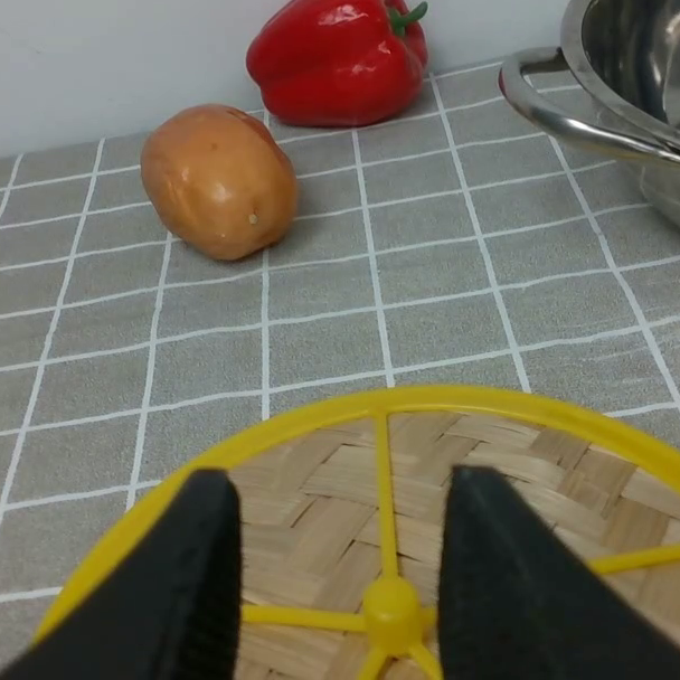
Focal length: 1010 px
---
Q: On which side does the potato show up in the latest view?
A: Left
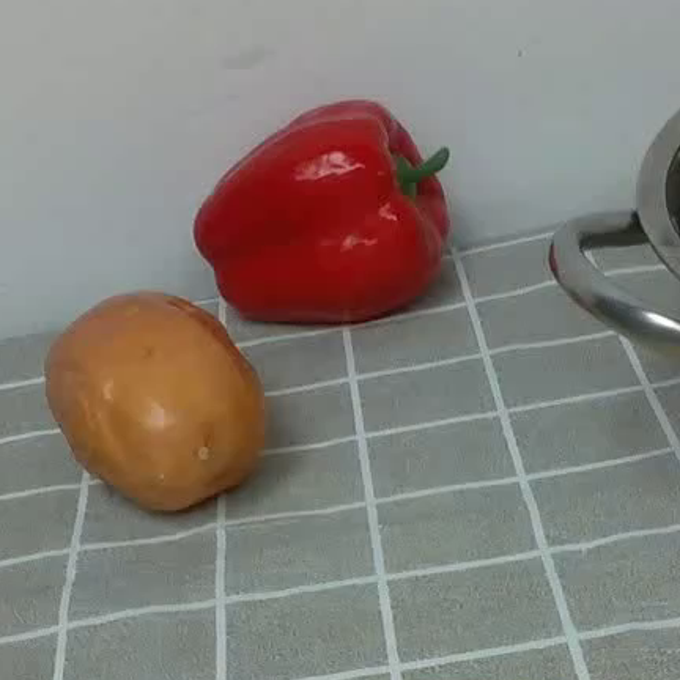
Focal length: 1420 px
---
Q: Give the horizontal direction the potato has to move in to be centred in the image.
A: Right
